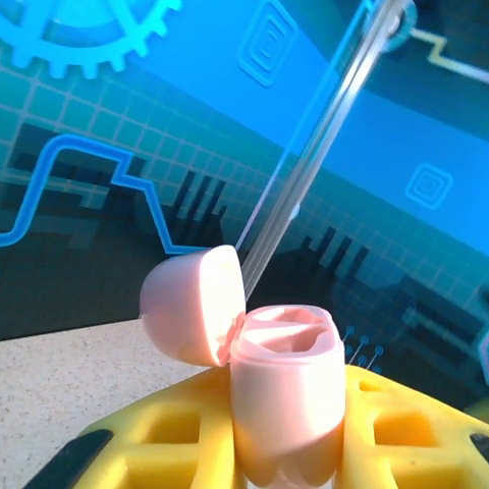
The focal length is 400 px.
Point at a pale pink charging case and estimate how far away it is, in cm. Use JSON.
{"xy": [286, 392], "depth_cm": 6.0}
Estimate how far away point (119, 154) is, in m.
0.529
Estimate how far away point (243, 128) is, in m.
0.703
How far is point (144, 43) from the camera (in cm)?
47.7
